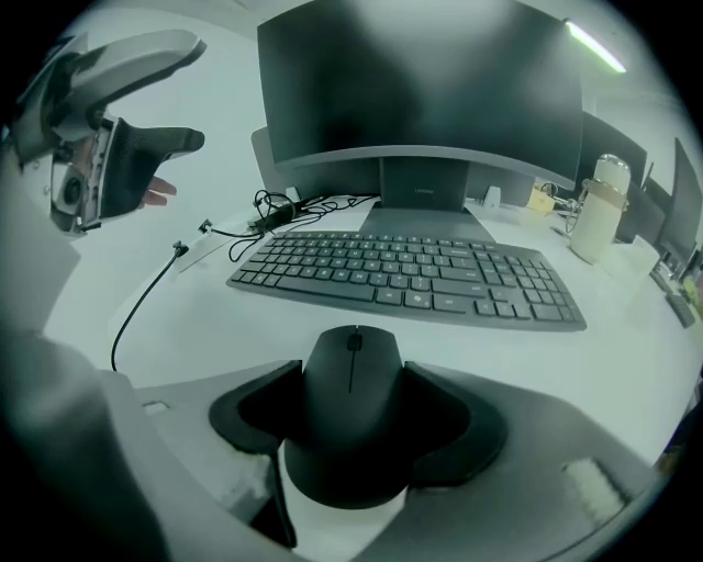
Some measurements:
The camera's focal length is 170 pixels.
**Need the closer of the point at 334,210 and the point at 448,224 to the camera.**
The point at 334,210 and the point at 448,224 differ in depth, and the closer of them is the point at 448,224.

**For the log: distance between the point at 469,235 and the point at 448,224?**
Straight-line distance, the point at 469,235 to the point at 448,224: 0.044 metres.

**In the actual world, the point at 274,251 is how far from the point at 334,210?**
The real-world distance between the point at 274,251 and the point at 334,210 is approximately 0.229 metres.

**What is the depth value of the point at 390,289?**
Measured from the camera, the point at 390,289 is 0.146 metres away.

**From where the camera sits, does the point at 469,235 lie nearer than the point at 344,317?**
nope

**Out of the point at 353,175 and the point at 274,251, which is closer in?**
Weighing the point at 353,175 against the point at 274,251 for camera distance, the nearer is the point at 274,251.

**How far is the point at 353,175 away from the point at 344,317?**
Measured point to point, the point at 353,175 and the point at 344,317 are 0.419 metres apart.

